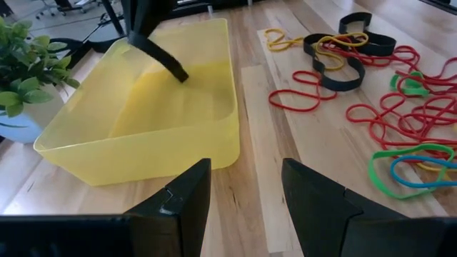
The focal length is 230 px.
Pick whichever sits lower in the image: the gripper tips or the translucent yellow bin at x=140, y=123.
The gripper tips
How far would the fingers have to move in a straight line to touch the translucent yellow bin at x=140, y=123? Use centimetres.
Approx. 24 cm
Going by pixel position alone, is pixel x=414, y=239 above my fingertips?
No
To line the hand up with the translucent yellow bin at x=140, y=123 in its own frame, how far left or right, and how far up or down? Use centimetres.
Left 13 cm, down 4 cm
